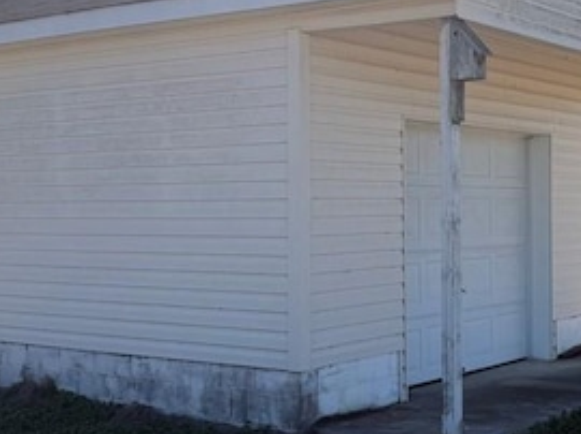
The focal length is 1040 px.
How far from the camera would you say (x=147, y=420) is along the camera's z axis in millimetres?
8124

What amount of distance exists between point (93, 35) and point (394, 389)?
3749 millimetres

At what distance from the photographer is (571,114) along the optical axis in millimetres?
10818

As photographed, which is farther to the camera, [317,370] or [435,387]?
[435,387]

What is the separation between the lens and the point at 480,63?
21.4ft

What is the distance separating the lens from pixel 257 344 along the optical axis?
7740 mm

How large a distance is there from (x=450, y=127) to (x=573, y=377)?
12.5ft

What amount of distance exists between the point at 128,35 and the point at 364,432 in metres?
3.70

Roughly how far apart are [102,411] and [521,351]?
4355 mm

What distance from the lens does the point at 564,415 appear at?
782 centimetres

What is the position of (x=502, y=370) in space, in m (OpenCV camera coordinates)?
(2.05, 1.49, 9.88)

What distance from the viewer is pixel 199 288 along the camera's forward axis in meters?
8.15

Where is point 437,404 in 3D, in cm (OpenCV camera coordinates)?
(117, 150, 819)

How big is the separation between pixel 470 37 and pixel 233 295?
270 centimetres

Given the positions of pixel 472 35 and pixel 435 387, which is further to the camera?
pixel 435 387

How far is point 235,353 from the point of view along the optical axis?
7.88 m

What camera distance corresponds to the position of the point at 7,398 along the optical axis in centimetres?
919

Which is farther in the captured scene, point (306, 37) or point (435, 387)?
point (435, 387)

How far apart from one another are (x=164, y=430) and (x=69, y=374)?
5.33 ft

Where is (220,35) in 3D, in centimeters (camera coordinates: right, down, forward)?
(-51, -137, 791)

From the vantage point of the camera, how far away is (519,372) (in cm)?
973
